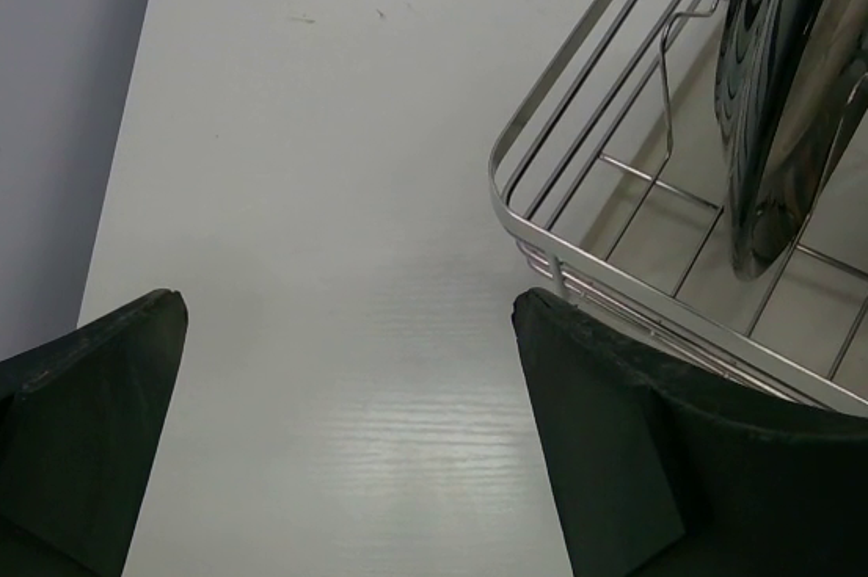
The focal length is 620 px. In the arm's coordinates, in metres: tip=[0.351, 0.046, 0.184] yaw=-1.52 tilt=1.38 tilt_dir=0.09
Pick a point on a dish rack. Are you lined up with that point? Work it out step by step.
Dish rack: pixel (628, 113)
Spot straight below the gripper: (437, 424)
Error right in the image ≈ 0.116 m
Error up in the image ≈ 0.156 m
Image right, in the arm's axes = (cos(yaw), sin(yaw)) = (cos(-1.52), sin(-1.52)) = (0.051, -0.999)
Image up, in the arm's axes = (-sin(yaw), cos(yaw)) = (0.999, 0.051)
Move = error right × image right + error up × image up = 0.116 × (0.051, -0.999) + 0.156 × (0.999, 0.051) = (0.162, -0.108) m
Goal = tip + move = (0.351, 0.046) + (0.162, -0.108) = (0.513, -0.062) m
Distance to move = √(0.162² + (-0.108)²) = 0.195 m
Lined up (within 0.02 m)? 0.195 ≥ 0.02, so no
